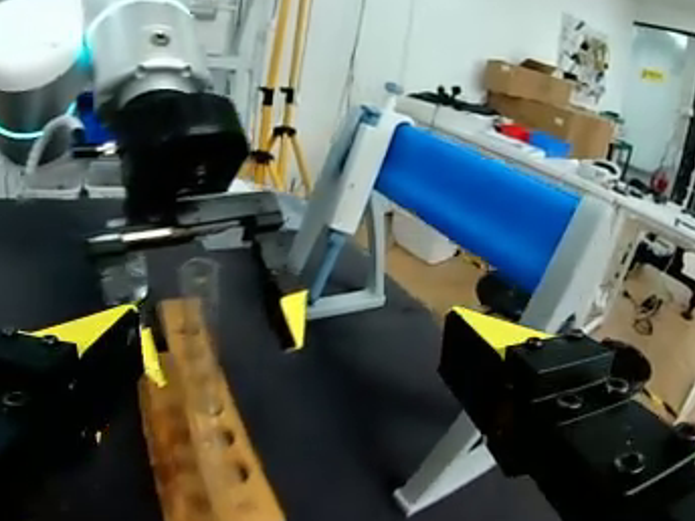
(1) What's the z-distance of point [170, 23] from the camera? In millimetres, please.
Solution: 263mm.
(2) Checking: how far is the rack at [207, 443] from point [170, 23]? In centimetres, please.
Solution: 30.4cm.
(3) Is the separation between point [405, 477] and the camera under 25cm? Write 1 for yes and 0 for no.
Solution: 0
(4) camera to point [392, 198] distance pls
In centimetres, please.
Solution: 38.1cm.
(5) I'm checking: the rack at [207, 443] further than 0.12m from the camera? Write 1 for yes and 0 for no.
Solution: 1
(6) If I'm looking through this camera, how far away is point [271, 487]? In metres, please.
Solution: 0.321m.
